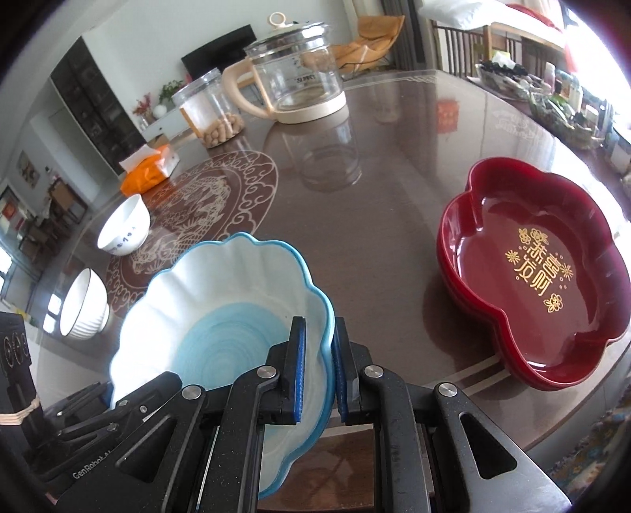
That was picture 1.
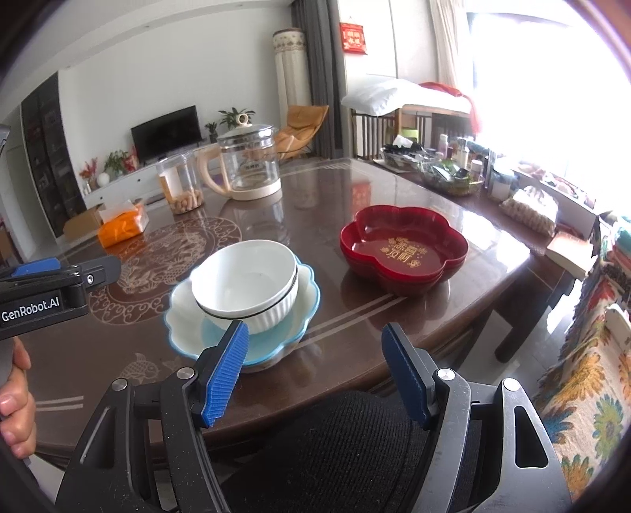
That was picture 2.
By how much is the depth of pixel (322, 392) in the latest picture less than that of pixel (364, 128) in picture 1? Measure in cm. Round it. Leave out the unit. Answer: 11
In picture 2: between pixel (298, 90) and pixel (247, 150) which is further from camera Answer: pixel (298, 90)
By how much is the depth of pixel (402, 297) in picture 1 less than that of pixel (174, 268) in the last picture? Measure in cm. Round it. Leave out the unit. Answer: 22
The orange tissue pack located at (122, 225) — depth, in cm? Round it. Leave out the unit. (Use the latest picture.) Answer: 51
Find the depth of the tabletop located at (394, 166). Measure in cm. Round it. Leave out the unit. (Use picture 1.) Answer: 26
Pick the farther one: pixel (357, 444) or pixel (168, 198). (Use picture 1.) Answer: pixel (168, 198)
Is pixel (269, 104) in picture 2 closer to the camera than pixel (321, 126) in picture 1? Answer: Nope.
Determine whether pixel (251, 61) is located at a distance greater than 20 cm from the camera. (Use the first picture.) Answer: Yep.
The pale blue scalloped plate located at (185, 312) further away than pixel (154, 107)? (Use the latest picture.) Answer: Nope.
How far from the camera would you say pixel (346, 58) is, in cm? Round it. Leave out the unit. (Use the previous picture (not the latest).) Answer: 127
